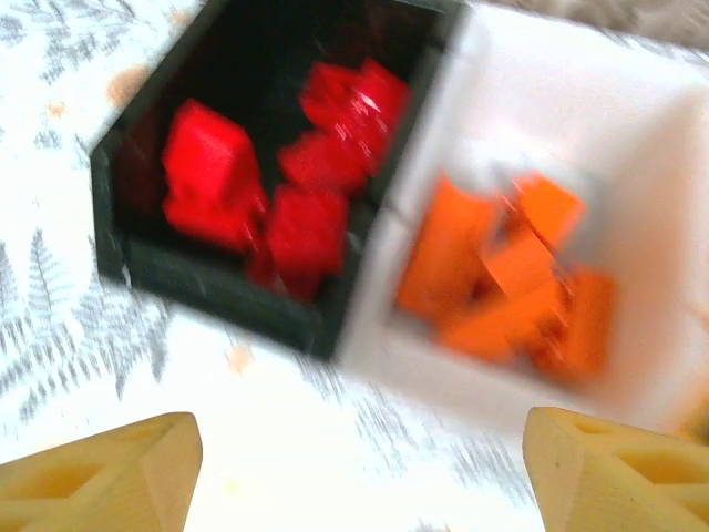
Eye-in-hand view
Operator: Is the black bin near <222, 290> in excess of 29 centimetres from the lens? Reply YES or NO.
Robot: NO
Operator: From the camera, how far is the white bin near <576, 100>? Round it. Say it as you would aloud.
Robot: twenty-two centimetres
Operator: How do the spot at pixel <55, 135> and the spot at pixel <689, 187> compare, which is closer to the camera?
Robot: the spot at pixel <689, 187>
Operator: Estimate the distance between the camera and the spot at pixel <302, 185>. Round it. Say it as you would aloud.
Robot: twenty-four centimetres
Operator: Give me the depth of the spot at pixel <78, 298>. Round it. Say it as you would aloud.
Robot: twenty-three centimetres
